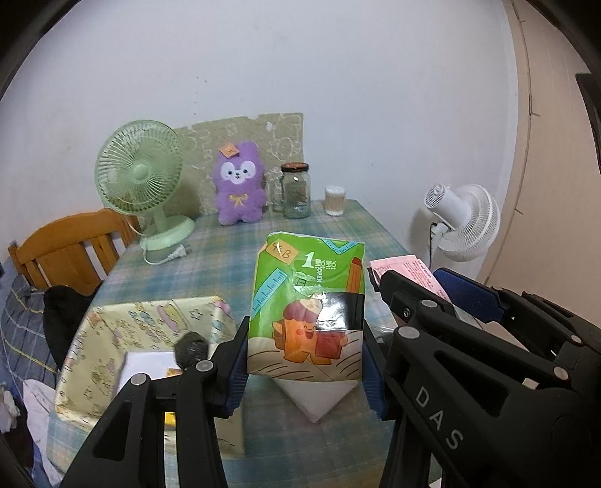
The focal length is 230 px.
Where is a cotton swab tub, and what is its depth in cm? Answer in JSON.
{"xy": [334, 201], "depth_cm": 60.2}
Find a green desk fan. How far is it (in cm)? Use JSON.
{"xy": [144, 180], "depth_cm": 38.2}
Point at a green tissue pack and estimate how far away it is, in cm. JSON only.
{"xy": [310, 300], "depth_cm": 10.3}
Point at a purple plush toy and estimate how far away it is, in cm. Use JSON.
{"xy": [237, 184], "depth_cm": 54.8}
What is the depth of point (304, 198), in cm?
58.8
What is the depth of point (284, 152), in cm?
61.6
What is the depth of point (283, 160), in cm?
62.9
